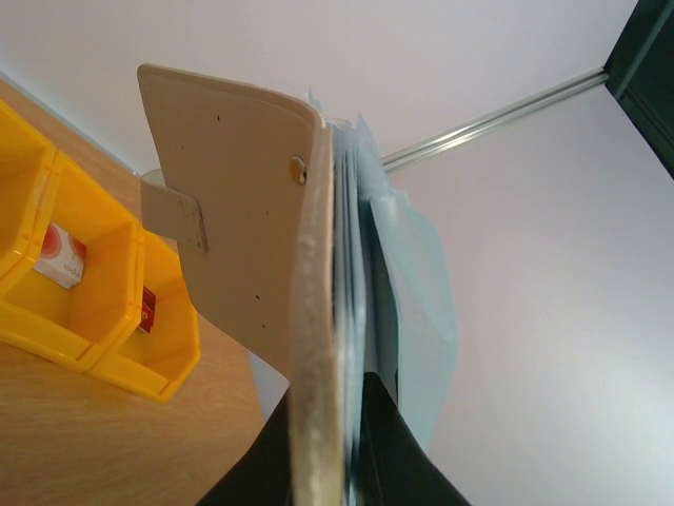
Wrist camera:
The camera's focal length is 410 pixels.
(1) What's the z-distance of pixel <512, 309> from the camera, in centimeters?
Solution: Approximately 78.1 cm.
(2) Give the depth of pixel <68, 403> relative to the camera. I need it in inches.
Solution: Approximately 15.5 in.
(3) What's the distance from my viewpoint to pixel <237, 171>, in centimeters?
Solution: Approximately 12.4 cm.
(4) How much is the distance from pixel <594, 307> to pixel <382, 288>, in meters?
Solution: Approximately 0.801 m.
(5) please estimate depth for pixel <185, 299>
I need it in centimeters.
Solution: Approximately 55.3 cm.
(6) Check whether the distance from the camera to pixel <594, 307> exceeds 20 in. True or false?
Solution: True.
